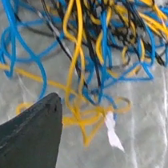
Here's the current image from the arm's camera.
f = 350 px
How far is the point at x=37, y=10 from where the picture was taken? 8.3 in.
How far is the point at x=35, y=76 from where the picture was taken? 8.5 in.
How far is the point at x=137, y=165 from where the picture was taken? 10.0 in.
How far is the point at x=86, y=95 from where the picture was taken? 9.1 in.
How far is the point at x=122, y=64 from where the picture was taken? 9.3 in.
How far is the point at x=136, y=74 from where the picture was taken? 9.6 in.
